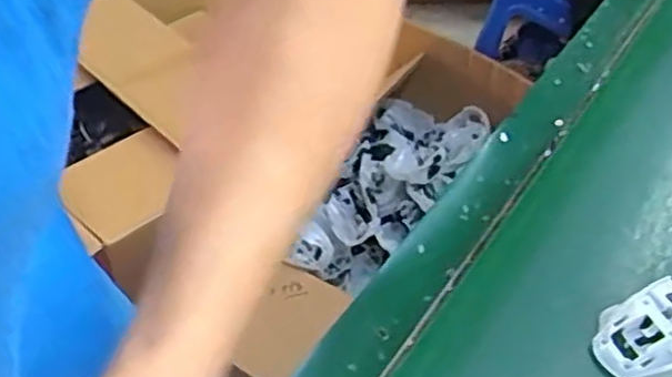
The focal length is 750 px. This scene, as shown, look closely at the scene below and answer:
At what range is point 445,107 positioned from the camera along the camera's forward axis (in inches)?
45.08

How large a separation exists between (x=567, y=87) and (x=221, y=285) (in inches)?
23.15

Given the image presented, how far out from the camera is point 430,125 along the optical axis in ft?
3.822

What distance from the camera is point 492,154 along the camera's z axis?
2.239 feet

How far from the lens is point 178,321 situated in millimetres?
243

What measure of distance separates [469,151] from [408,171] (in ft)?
0.381

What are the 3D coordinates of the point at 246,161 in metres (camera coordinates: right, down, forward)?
(-0.031, -0.009, 0.261)

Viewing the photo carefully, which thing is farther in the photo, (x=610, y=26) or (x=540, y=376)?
(x=610, y=26)

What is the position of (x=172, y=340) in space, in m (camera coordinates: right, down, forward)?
(-0.052, 0.049, 0.242)

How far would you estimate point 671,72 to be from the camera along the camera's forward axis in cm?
79.5

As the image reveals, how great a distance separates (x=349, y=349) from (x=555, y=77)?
40.8 centimetres

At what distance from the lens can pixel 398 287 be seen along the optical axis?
54.6 centimetres

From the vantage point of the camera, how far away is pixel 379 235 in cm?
99.9

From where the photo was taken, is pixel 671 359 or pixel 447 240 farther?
pixel 447 240

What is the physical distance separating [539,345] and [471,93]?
2.001 feet

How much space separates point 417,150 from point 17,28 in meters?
0.942

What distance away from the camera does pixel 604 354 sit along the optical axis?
0.517 m

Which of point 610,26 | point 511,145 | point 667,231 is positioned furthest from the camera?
point 610,26

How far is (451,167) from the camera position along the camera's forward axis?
104.7 centimetres

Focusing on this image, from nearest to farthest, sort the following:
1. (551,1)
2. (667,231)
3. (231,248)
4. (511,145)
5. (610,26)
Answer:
(231,248) → (667,231) → (511,145) → (610,26) → (551,1)

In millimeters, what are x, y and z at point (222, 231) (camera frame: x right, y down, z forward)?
(-38, 14, 253)

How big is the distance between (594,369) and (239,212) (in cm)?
35.9

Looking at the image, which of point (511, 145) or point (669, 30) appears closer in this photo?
point (511, 145)
